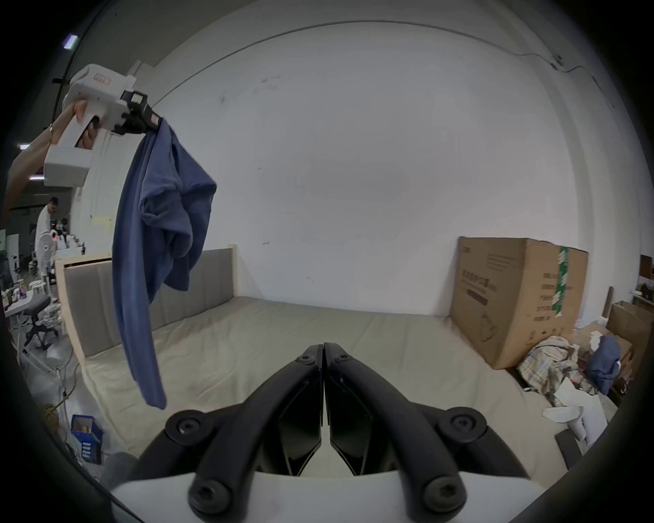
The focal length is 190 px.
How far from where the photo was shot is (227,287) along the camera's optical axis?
123.9 cm

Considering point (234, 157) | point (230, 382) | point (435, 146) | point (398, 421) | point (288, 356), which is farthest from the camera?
point (234, 157)

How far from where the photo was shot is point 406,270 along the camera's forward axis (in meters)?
1.08

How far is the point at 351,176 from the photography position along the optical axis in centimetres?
109.1

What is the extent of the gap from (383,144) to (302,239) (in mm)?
787

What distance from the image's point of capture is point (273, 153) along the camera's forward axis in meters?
1.20

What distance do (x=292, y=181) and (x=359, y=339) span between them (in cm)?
101.9

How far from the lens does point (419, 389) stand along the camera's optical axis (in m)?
0.47

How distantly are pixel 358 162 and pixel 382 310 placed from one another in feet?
3.02

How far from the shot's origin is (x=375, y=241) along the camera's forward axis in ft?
3.64

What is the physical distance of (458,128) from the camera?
33.63 inches

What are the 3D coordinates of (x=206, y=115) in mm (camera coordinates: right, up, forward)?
(-1217, 1482, 1325)

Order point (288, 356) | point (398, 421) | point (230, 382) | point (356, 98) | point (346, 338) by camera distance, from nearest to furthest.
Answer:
point (398, 421), point (230, 382), point (288, 356), point (346, 338), point (356, 98)

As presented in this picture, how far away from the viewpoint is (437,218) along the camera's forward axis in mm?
1000

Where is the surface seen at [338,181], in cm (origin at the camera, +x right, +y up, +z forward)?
(6.6, 48.9, 111.7)

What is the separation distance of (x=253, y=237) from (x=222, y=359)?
90.4cm

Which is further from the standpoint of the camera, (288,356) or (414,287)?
(414,287)

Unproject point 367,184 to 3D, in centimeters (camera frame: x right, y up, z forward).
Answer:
(24.0, 46.3, 107.4)

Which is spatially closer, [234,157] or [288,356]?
[288,356]

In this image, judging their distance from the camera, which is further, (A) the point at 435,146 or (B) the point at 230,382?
(A) the point at 435,146

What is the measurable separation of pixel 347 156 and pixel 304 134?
355 mm

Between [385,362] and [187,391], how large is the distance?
2.169ft

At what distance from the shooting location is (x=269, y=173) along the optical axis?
1218mm
